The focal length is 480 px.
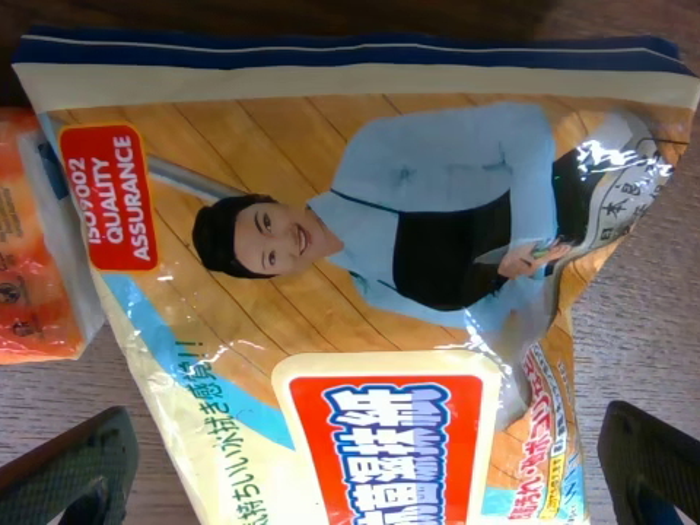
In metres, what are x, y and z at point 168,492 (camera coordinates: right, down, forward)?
(-0.063, 0.080, 0.166)

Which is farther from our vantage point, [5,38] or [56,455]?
[5,38]

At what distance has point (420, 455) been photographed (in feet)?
0.404

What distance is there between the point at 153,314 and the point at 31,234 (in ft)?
0.093

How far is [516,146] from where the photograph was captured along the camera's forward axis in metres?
0.086

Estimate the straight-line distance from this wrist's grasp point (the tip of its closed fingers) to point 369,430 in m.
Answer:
0.024

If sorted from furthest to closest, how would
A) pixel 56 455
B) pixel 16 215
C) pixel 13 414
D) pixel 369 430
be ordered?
pixel 13 414 → pixel 369 430 → pixel 16 215 → pixel 56 455

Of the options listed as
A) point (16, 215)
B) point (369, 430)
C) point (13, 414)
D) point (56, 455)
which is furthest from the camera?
point (13, 414)

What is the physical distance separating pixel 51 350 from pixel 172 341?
0.091 ft

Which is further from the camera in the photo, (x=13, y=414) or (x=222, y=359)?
(x=13, y=414)

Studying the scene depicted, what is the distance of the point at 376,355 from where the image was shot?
0.327 feet

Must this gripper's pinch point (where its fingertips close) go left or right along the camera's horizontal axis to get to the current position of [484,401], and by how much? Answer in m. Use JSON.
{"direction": "right", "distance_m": 0.028}

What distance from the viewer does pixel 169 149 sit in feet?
0.299

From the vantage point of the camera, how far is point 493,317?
3.80 inches

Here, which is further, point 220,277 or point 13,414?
point 13,414

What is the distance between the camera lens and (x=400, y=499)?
0.457ft

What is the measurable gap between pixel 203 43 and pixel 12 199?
0.159ft

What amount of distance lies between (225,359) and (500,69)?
8.2 cm

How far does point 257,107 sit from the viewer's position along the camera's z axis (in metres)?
0.089

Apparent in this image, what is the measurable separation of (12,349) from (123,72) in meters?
0.064

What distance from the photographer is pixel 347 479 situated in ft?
0.432

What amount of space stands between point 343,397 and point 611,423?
0.184ft

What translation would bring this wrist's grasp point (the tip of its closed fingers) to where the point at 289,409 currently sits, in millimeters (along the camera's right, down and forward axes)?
(-18, 1, 18)

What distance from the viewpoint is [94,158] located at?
93mm

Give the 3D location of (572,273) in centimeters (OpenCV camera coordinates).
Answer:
(5.4, 0.3, 11.1)

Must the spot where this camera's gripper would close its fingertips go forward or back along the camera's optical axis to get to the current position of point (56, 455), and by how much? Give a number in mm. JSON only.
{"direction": "back", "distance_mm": 21}

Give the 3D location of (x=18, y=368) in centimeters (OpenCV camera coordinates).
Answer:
(-9.8, 3.1, 14.3)
